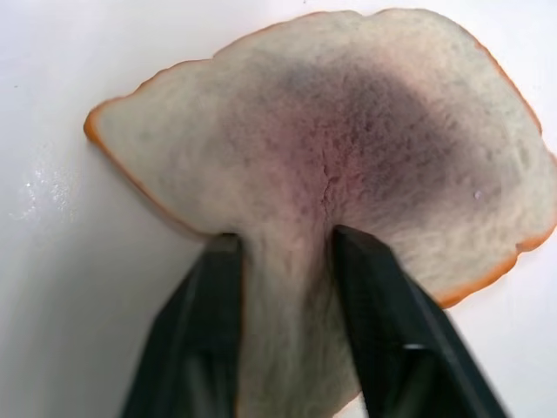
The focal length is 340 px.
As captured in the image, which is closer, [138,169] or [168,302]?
[168,302]

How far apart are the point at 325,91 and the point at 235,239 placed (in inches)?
2.07

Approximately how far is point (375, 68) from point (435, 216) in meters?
0.050

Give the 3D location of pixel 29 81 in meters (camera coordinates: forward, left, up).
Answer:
(0.105, 0.076, 0.039)

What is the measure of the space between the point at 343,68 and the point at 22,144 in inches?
3.89

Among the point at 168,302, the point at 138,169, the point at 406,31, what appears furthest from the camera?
the point at 406,31

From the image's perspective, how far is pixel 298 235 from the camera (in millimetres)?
91

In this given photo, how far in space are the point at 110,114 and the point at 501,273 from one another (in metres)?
0.124

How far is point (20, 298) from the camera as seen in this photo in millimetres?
90

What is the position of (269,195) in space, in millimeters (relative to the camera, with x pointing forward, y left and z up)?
(92, 1, 3)

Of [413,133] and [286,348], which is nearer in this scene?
[286,348]

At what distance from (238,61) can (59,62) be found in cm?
5.9

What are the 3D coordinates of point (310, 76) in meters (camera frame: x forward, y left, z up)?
(0.102, -0.011, 0.039)

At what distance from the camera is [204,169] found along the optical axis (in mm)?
90

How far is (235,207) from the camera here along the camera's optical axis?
0.090 m

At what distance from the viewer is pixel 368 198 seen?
0.098m

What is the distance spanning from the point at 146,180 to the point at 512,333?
12.3 centimetres

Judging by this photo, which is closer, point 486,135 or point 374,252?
point 374,252

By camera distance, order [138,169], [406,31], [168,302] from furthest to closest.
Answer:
[406,31] > [138,169] > [168,302]

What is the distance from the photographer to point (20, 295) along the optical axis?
0.090m

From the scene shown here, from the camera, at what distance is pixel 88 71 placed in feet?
0.354

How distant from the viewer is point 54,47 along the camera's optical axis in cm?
10.9

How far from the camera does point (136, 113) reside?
0.092 m
